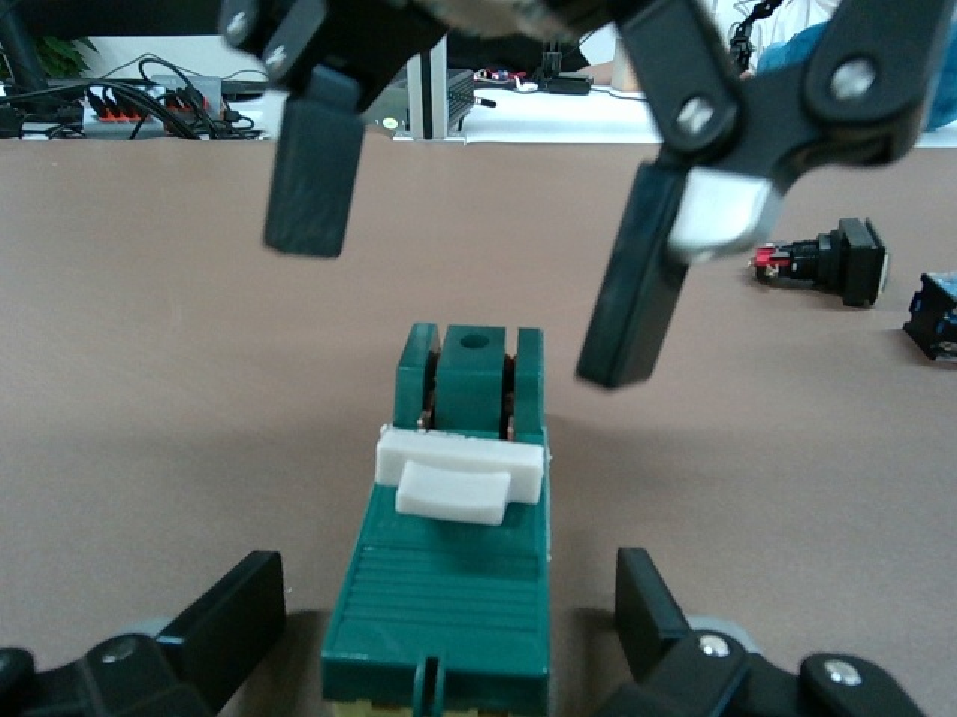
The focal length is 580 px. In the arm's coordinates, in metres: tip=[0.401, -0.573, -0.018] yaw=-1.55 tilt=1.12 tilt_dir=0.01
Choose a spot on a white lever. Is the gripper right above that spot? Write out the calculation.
White lever: pixel (455, 478)
Going straight down, the gripper lands at: (446, 583)
Error right in the picture ≈ 0.005 m
Error up in the picture ≈ -0.013 m, after correcting for the viewing angle (in raw pixels, the point is above the landing spot)
Picture right, in the arm's axes = (cos(yaw), sin(yaw)) = (cos(-1.55), sin(-1.55)) = (0.021, -1.000)
Picture up, in the arm's axes = (-sin(yaw), cos(yaw)) = (1.000, 0.021)
Move = error right × picture right + error up × picture up = 0.005 × (0.021, -1.000) + (-0.013) × (1.000, 0.021) = (-0.013, -0.005) m
Goal = tip + move = (0.401, -0.573) + (-0.013, -0.005) = (0.388, -0.578) m
Distance to move = √((-0.013)² + (-0.005)²) = 0.014 m
Lined up (within 0.02 m)? 0.014 < 0.02, so yes
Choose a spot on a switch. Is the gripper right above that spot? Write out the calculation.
Switch: pixel (449, 575)
Going straight down, the gripper lands at: (446, 583)
Error right in the picture ≈ 0.003 m
Error up in the picture ≈ -0.028 m
Picture right, in the arm's axes = (cos(yaw), sin(yaw)) = (cos(-1.55), sin(-1.55)) = (0.021, -1.000)
Picture up, in the arm's axes = (-sin(yaw), cos(yaw)) = (1.000, 0.021)
Move = error right × picture right + error up × picture up = 0.003 × (0.021, -1.000) + (-0.028) × (1.000, 0.021) = (-0.028, -0.004) m
Goal = tip + move = (0.401, -0.573) + (-0.028, -0.004) = (0.373, -0.577) m
Distance to move = √((-0.028)² + (-0.004)²) = 0.028 m
Lined up (within 0.02 m)? 0.028 ≥ 0.02, so no
